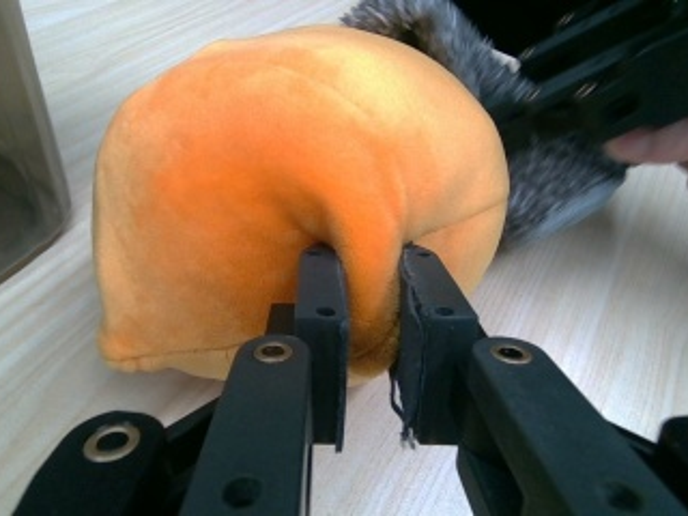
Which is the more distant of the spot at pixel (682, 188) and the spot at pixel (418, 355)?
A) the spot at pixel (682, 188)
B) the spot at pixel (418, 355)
A
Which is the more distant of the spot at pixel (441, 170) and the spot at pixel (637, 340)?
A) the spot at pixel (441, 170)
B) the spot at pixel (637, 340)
B
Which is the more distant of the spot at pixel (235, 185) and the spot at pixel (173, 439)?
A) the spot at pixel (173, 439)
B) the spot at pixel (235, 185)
B
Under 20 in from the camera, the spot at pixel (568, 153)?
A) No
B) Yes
B
